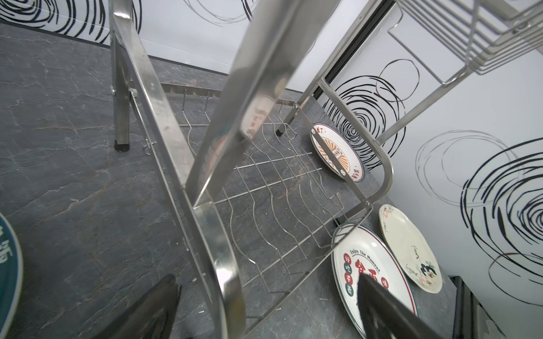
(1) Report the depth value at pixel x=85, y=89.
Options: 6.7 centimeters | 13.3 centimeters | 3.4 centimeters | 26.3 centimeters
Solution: 26.3 centimeters
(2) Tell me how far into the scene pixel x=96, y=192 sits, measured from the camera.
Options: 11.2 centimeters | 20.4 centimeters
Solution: 20.4 centimeters
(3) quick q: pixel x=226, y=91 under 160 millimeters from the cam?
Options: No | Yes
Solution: Yes
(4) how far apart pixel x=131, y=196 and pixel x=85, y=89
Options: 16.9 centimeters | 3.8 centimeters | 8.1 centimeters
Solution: 16.9 centimeters
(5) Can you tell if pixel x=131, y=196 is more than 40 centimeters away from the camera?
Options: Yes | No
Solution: No
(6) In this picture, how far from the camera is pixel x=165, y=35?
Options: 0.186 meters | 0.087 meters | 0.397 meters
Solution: 0.397 meters
